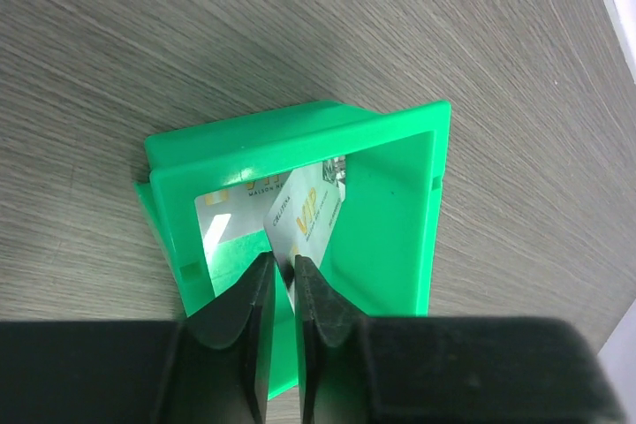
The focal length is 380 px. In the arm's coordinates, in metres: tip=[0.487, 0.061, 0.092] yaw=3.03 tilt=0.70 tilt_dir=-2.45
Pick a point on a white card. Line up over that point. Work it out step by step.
White card: at (304, 212)
Going straight down, the gripper lands at: (228, 214)
Error right in the picture ≈ 0.021 m
Error up in the picture ≈ 0.010 m
Picture right, in the arm's axes = (cos(yaw), sin(yaw)) = (cos(3.03), sin(3.03)) = (-0.994, 0.111)
Picture up, in the arm's axes = (-sin(yaw), cos(yaw)) = (-0.111, -0.994)
Move = error right * picture right + error up * picture up = 0.021 * (-0.994, 0.111) + 0.010 * (-0.111, -0.994) = (-0.022, -0.008) m
Target = tip + move = (0.487, 0.061) + (-0.022, -0.008) = (0.465, 0.053) m
Length of the move = sqrt((-0.022)^2 + (-0.008)^2) = 0.023 m
Lined up before the move (within 0.02 m)? 0.023 >= 0.02, so no
